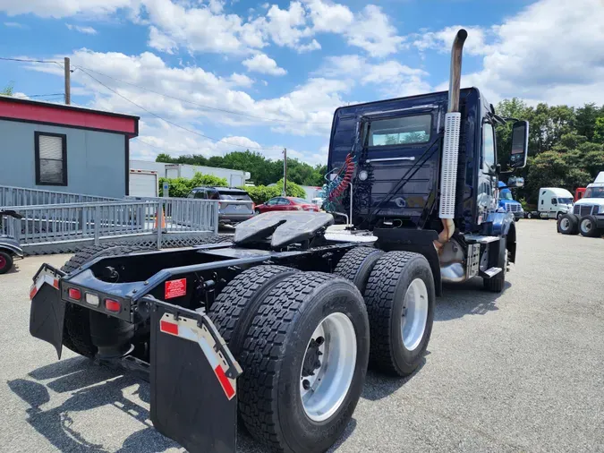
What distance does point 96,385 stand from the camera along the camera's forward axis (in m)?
3.28

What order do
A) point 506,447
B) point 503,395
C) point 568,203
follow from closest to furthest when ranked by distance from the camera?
point 506,447 < point 503,395 < point 568,203

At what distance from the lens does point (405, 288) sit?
350cm

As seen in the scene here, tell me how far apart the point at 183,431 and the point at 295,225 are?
2092 millimetres

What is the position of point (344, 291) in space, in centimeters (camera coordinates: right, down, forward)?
(26, 40, 261)

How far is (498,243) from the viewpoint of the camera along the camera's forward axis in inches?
257

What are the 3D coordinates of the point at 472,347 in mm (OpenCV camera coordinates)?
(1749, 1240, 4324)

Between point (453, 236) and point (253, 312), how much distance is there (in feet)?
13.6

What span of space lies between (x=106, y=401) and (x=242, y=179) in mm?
43098

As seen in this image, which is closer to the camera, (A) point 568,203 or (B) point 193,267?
(B) point 193,267

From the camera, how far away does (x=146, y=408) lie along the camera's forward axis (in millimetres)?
2967

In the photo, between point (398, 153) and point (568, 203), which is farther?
point (568, 203)

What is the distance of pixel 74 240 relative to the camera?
362 inches

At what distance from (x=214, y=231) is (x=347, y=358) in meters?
9.58

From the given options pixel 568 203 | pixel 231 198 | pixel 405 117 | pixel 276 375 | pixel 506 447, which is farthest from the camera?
pixel 568 203

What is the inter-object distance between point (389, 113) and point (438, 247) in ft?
6.96

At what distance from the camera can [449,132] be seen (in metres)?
5.28

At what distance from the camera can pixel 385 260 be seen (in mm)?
3723

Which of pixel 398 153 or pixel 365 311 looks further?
pixel 398 153

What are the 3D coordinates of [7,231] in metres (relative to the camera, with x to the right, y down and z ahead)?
(-5.83, 0.10, 8.37)

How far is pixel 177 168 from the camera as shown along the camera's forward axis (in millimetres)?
39375

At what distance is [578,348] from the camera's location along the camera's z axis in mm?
4395

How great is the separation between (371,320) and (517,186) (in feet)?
16.3
